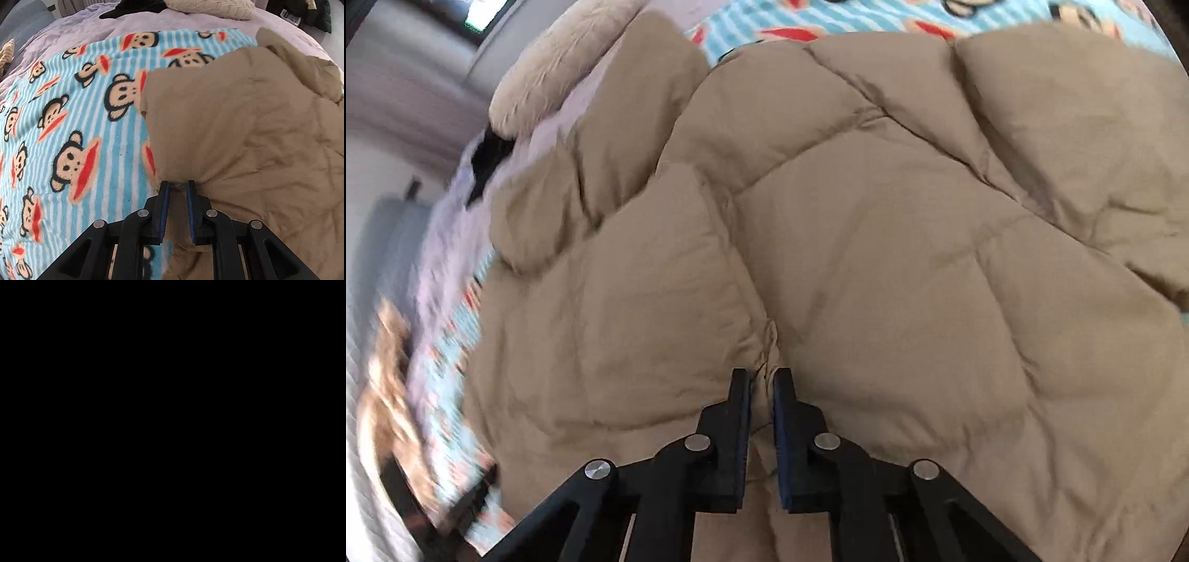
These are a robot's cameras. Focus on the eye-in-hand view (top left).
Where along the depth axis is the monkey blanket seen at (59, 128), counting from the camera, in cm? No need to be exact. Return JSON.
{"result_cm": 16}
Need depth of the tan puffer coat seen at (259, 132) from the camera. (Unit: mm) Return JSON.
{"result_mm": 103}
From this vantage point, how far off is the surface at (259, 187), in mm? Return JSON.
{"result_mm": 93}
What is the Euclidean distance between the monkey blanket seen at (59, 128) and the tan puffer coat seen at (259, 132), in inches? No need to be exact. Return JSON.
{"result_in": 9}
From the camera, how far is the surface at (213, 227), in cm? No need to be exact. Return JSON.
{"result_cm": 6}
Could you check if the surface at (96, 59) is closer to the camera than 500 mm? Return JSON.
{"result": true}
